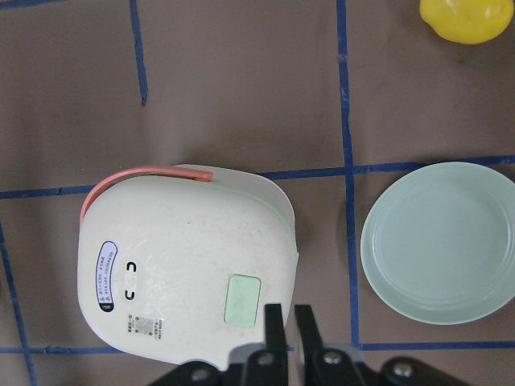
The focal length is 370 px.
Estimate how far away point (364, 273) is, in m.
0.475
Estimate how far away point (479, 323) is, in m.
0.470
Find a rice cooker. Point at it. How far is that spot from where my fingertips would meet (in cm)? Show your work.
Where the fingertips would meet: pixel (287, 330), depth ~ 16.0 cm
Rice cooker: pixel (185, 257), depth ~ 29.7 cm
Forward = object depth - fingertip depth = 29.7 - 16.0 = 13.7 cm
Right of the fingertips ~ -7.2 cm
Down from the fingertips ~ -0.6 cm
Total distance = sqrt(forward**2 + right**2 + down**2) = sqrt(13.7**2 + (-7.2)**2 + (-0.6)**2) = 15.5 cm
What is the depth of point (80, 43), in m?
0.460
